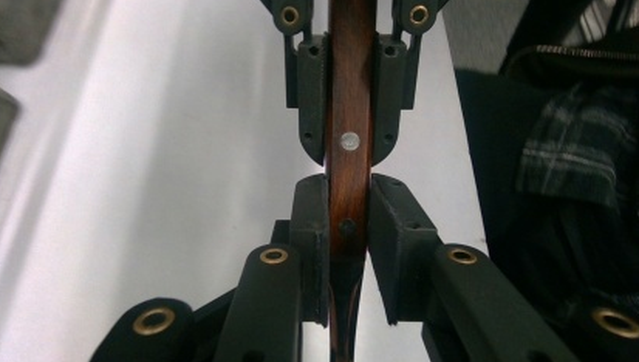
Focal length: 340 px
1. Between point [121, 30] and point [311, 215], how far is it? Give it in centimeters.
Approx. 21.7 centimeters
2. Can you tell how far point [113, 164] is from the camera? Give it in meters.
Approx. 0.183 meters
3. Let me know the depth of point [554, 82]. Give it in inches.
Approx. 13.5 inches
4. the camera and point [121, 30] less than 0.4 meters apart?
Yes
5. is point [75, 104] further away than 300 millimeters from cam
No
